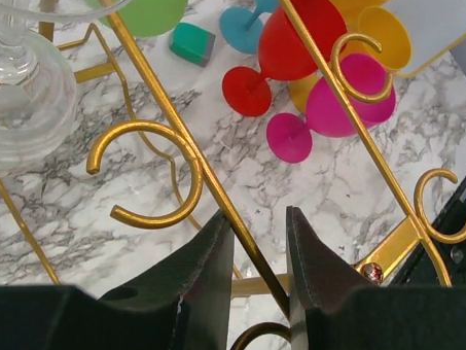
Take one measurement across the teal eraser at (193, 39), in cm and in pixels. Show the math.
Real size ≈ 4.6 cm
Endpoints: (184, 59), (199, 27)
Size in pixels = √((199 - 184)² + (59 - 27)²) = 35 px
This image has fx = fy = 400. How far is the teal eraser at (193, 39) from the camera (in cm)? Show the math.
Depth = focal length × real size / size in pixels = 400 × 4.6 / 35 = 52.6 cm
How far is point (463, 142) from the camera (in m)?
0.78
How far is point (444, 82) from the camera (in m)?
0.81
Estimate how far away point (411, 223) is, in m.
0.17
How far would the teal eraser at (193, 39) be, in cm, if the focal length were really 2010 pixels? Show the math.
Depth = focal length × real size / size in pixels = 2010 × 4.6 / 35 = 264.2 cm
